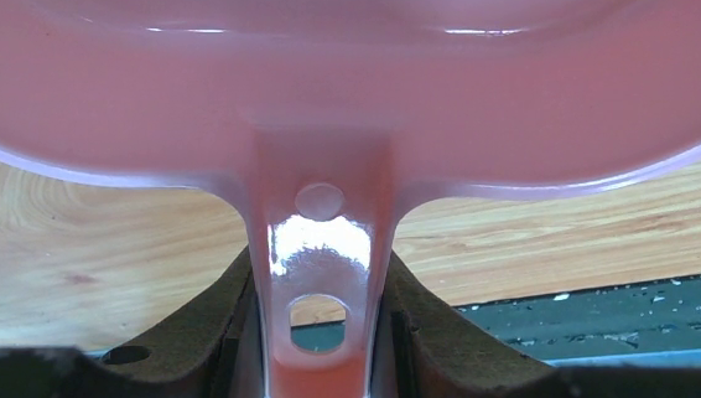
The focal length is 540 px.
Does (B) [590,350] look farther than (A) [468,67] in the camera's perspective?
Yes

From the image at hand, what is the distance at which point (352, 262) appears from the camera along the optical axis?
0.098 metres

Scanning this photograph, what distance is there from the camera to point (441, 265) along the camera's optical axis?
233 millimetres

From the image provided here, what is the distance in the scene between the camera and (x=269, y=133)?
0.092 meters

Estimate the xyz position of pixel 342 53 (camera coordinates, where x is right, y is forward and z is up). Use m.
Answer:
(-0.002, 0.099, 0.027)

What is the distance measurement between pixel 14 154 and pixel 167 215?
0.115m

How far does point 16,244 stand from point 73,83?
170 millimetres

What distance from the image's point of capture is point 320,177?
0.297 feet

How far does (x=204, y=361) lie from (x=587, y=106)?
70mm

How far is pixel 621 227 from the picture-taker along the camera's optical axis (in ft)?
0.645

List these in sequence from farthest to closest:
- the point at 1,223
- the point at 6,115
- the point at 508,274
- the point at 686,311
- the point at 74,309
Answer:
the point at 74,309
the point at 686,311
the point at 508,274
the point at 1,223
the point at 6,115

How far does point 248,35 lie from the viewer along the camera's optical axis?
0.098m

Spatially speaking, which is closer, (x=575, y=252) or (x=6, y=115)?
(x=6, y=115)

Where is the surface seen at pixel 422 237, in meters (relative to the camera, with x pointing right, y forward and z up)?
(0.027, 0.207, -0.015)

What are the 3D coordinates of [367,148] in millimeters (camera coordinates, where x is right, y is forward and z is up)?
(3, 91, 9)

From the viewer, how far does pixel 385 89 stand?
0.097 metres

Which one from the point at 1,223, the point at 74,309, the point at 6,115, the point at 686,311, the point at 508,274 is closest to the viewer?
the point at 6,115

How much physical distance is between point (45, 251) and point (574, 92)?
22.7 cm

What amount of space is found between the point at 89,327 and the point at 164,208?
21.1 cm

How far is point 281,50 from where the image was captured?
0.323ft

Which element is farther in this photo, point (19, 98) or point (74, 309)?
point (74, 309)

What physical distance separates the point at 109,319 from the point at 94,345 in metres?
0.091

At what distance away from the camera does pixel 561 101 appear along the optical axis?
0.090m
